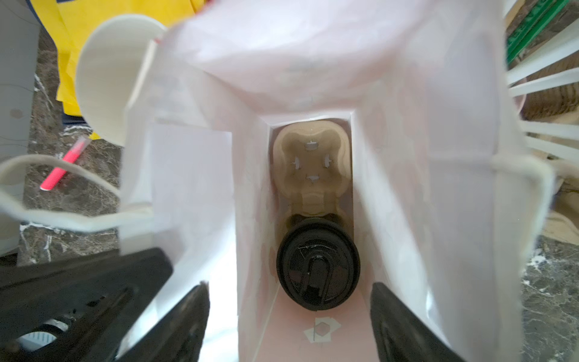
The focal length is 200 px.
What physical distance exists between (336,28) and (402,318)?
100 millimetres

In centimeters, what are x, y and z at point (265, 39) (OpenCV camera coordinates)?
(-0.9, -5.1, 7.8)

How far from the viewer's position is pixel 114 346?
83 millimetres

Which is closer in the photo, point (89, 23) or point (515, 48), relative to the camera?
point (515, 48)

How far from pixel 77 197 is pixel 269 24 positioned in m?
0.52

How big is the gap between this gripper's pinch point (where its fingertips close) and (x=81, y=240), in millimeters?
504

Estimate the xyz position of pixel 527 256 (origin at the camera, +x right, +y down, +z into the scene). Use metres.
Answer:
(0.084, 0.025, 0.071)

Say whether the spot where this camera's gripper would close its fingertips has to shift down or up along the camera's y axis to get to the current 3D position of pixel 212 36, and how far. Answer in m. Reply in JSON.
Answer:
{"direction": "up", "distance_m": 0.101}

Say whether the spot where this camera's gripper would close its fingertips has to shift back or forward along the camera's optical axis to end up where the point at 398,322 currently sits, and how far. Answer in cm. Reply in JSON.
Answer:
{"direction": "back", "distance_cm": 2.4}

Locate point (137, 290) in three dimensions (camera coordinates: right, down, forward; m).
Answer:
(-0.065, 0.044, 0.086)

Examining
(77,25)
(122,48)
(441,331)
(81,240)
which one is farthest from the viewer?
(81,240)

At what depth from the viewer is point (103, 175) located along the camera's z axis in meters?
0.38

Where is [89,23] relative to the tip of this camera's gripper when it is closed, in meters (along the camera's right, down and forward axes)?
(-0.297, -0.268, 0.206)

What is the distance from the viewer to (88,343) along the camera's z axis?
79mm

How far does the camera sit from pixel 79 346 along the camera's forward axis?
0.08m

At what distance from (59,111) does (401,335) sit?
59.3 centimetres

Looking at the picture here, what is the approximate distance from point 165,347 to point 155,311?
38 millimetres

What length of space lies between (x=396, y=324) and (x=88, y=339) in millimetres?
119

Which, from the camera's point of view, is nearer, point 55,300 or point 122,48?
point 55,300

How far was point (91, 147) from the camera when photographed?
1.242 feet

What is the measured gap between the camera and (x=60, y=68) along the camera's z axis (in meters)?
0.30

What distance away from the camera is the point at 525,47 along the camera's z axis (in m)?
0.17

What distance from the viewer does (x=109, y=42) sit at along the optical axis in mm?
152

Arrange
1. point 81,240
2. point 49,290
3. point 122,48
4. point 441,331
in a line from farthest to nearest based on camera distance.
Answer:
point 81,240 → point 122,48 → point 441,331 → point 49,290

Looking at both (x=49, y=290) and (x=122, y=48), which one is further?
(x=122, y=48)

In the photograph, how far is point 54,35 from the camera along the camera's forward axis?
12.02 inches

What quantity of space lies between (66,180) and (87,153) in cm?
7.0
